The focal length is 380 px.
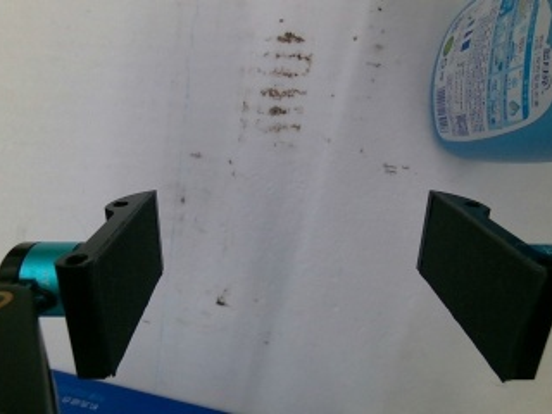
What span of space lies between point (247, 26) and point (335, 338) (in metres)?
0.21

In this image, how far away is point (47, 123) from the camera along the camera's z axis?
25.3cm

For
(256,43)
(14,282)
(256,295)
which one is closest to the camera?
(14,282)

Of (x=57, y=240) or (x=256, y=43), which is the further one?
(x=57, y=240)

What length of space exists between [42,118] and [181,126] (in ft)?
0.33

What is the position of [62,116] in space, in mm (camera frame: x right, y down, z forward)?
(-147, -63, 251)

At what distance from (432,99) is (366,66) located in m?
0.04

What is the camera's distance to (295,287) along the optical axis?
257 mm

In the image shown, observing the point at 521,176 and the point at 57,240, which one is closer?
the point at 521,176

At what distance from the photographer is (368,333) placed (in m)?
0.26

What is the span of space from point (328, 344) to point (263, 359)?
0.05m

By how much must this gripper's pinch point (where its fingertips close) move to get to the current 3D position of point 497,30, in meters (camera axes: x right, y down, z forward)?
(0.088, -0.081, 0.046)

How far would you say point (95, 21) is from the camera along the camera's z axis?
24.0 centimetres

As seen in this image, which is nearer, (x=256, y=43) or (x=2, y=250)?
(x=256, y=43)

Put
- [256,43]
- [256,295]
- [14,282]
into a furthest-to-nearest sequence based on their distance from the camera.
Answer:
[256,295], [256,43], [14,282]

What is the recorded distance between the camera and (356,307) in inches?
10.10

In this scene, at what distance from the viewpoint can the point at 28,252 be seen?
0.253 ft

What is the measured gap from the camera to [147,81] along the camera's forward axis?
244 mm

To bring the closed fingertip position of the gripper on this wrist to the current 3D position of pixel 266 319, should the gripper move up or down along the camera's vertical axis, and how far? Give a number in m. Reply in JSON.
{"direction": "down", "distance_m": 0.071}

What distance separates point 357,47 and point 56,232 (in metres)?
0.24

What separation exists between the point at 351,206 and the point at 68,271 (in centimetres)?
20.1

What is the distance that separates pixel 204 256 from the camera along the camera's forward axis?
0.847ft

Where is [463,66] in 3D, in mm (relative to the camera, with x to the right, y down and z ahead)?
(91, -69, 187)

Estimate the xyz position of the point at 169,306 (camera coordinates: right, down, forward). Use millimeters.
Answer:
(-76, 71, 265)

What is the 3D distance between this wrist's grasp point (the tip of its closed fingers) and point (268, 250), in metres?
0.14

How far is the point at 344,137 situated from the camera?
241mm

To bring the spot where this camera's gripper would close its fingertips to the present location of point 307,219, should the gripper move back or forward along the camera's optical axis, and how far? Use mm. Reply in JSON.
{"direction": "forward", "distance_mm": 136}
